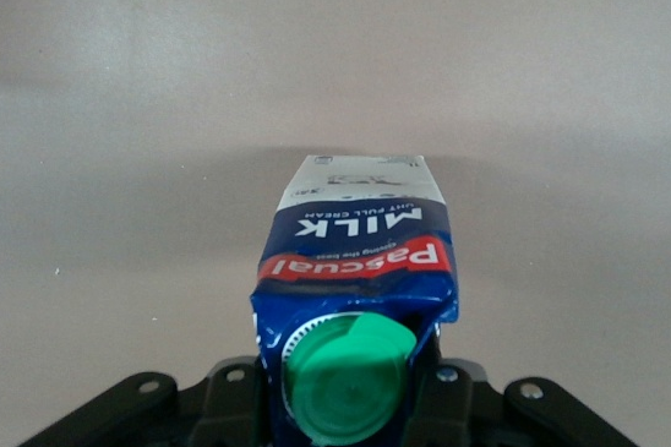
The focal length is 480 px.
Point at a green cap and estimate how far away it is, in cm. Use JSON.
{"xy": [347, 372], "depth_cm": 11.5}
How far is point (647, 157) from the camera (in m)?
0.394
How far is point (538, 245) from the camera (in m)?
0.399
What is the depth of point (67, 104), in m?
0.353
